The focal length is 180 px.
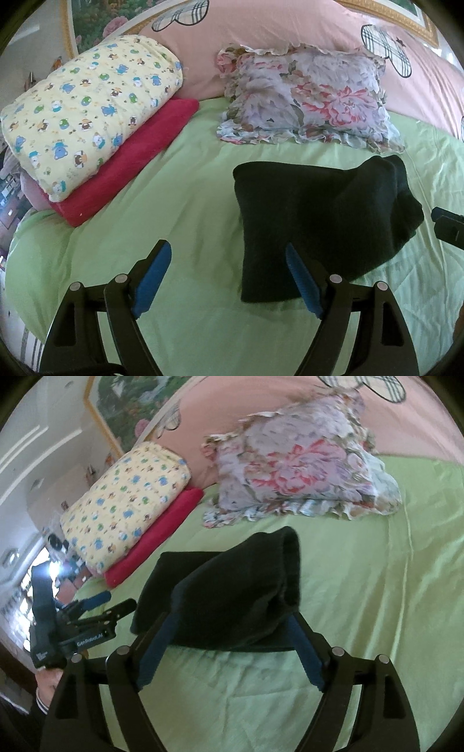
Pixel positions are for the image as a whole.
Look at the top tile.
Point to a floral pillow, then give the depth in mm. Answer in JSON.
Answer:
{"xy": [307, 98], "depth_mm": 312}

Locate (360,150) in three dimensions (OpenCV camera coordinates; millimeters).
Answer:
(281, -94, 295)

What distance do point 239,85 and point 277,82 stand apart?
10.6cm

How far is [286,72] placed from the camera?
31.9 centimetres

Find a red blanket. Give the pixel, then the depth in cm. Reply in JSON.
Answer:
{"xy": [130, 161], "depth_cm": 33.4}

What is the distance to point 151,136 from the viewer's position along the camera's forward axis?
381mm

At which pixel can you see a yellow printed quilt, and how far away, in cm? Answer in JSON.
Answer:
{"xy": [86, 107], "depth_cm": 25.1}

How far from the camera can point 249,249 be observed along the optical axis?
15.0cm

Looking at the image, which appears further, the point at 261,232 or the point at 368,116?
the point at 368,116

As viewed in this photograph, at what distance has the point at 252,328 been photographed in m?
0.141

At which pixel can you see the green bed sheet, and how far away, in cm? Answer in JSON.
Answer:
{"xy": [188, 202], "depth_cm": 26.8}

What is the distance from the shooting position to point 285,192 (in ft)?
0.570

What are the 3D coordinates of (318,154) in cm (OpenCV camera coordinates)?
(17.1, -7.6, 30.3)

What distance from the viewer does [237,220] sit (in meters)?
0.236

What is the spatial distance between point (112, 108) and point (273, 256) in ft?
1.332

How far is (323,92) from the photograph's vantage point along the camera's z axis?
294mm

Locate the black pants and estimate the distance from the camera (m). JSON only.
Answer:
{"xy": [319, 214], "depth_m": 0.154}

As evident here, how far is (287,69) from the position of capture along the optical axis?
0.316 metres

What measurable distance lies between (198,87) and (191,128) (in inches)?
6.44

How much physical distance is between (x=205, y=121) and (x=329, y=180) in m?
0.369

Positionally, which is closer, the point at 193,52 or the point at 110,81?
the point at 110,81

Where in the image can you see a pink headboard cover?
(260,29)

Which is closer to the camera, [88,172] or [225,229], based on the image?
[225,229]
